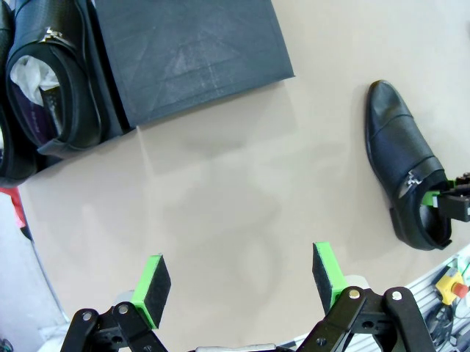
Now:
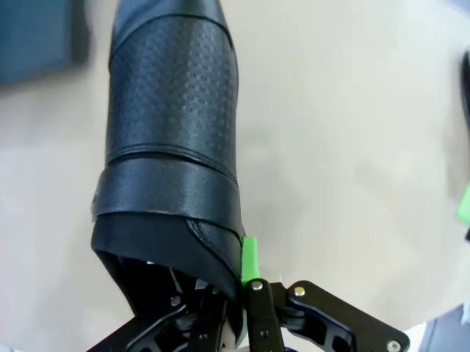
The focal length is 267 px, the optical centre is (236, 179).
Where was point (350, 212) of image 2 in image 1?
[447, 144]
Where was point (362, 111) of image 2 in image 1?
[435, 79]
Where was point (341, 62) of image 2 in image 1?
[417, 51]
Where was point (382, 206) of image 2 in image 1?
[461, 136]
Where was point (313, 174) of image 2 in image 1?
[425, 125]
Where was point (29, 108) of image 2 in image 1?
[226, 121]
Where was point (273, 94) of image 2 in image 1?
[394, 80]
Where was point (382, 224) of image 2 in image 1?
[464, 148]
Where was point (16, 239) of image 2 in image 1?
[235, 241]
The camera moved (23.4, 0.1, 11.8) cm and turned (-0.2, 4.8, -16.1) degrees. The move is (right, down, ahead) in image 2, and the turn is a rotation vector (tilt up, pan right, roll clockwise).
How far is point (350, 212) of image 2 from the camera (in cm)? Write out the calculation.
Match in image 1: (447, 144)
Lens distortion: too large to triangulate
Depth ≈ 31.2 cm
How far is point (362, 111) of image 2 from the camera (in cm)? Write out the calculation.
Match in image 1: (435, 79)
Lens distortion: too large to triangulate
Depth ≈ 30.2 cm
